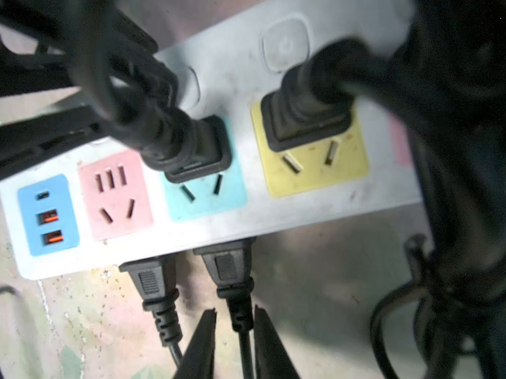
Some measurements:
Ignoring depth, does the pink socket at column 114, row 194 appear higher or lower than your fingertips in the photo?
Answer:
In the photo, the pink socket at column 114, row 194 appears higher than the fingertips.
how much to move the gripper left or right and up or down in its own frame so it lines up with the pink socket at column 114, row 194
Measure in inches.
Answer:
The in-plane displacement from the gripper axis to the pink socket at column 114, row 194 amounts to 2.1in to the left and 1.8in up.
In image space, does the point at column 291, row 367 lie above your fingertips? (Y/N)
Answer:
N.
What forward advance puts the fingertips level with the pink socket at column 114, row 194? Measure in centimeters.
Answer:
About 2.5cm, forward only.
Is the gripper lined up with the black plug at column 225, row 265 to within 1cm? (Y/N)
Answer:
N.
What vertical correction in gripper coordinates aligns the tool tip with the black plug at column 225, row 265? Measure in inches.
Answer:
The up/down offset of the black plug at column 225, row 265 from the tool axis, in the gripper frame, is 0.8in up.
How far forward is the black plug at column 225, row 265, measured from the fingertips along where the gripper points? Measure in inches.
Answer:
0.3in along the approach axis.
